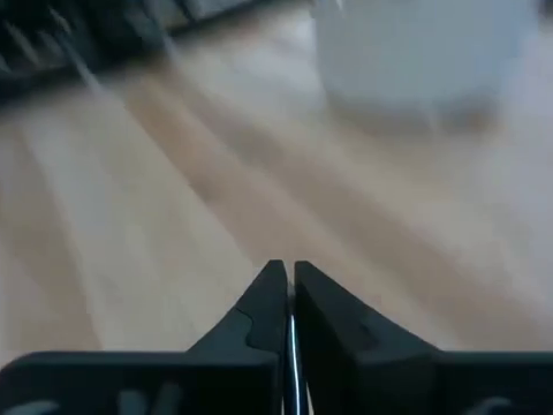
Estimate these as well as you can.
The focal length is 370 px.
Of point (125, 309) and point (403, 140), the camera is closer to point (125, 309).
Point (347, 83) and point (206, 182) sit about 4.7 inches from each other.
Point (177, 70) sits 15.4 inches from the camera.
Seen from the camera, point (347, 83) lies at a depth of 10.3 inches.
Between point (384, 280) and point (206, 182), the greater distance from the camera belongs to point (206, 182).
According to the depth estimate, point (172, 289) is 7.4 inches from the camera.
